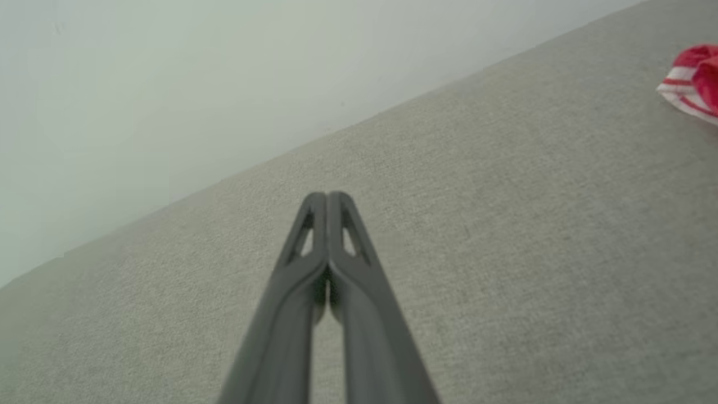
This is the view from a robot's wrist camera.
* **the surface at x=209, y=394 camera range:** 23.7 centimetres
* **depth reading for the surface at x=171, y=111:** 59.9 centimetres
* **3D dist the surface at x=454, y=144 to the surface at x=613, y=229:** 13.6 centimetres
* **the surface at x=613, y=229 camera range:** 21.3 centimetres
